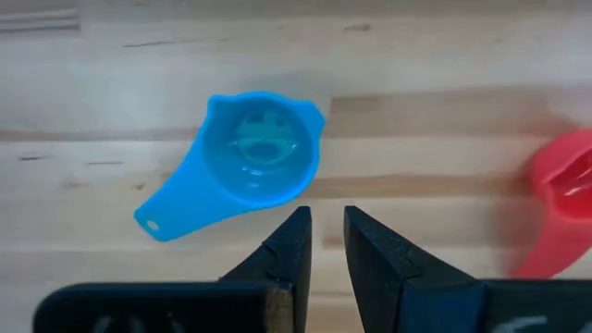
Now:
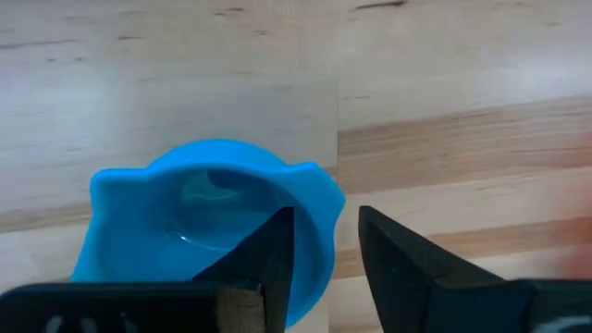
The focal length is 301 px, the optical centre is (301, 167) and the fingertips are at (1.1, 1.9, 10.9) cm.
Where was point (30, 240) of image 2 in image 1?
[157, 147]
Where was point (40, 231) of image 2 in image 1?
[161, 142]
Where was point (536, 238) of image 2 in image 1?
[469, 186]
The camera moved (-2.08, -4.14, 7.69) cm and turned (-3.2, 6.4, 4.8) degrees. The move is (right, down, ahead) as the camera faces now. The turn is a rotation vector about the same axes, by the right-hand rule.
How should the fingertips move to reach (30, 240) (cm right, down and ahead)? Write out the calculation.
Match in image 1: (157, 147)
Lens distortion: small
With the camera's turn undone = (157, 147) rotated by (3.2, -6.4, -4.8) degrees = (110, 143)
Shift in y = 143 - 240 = -97 px
Pixels from centre = 143 - 167 = -24 px
Depth = (focal length * move down - pixels from centre * move ahead) / shift = (301 * (-4.14) - (-24) * 7.69) / (-97) = (-1246.14 - (-184.56)) / (-97) = -1061.58 / (-97) = 10.9 cm
Right of the camera = (x - centre x) * depth / focal length = (30 - 301) * 10.9 / 301 = -9.8 cm
Down from the camera = (y - centre y) * depth / focal length = (240 - 167) * 10.9 / 301 = 2.6 cm
From the fingertips = (right, down, depth) - fingertips = (-9.8, 2.6, 10.9) - (1.1, 1.9, 10.9) = (-10.9, 0.7, 0.0) cm
Between the fingers? no
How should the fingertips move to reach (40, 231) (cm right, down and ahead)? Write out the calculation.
Match in image 1: (161, 142)
Lens distortion: small
With the camera's turn undone = (161, 142) rotated by (3.2, -6.4, -4.8) degrees = (114, 137)
Shift in y = 137 - 231 = -94 px
Pixels from centre = 137 - 167 = -30 px
Depth = (focal length * move down - pixels from centre * move ahead) / shift = (301 * (-4.14) - (-30) * 7.69) / (-94) = (-1246.14 - (-230.7)) / (-94) = -1015.44 / (-94) = 10.8 cm
Right of the camera ≈ -9.5 cm
Down from the camera ≈ 2.4 cm
From the fingertips = (right, down, depth) - fingertips = (-9.5, 2.4, 10.8) - (1.1, 1.9, 10.9) = (-10.6, 0.5, -0.1) cm
Between the fingers? no
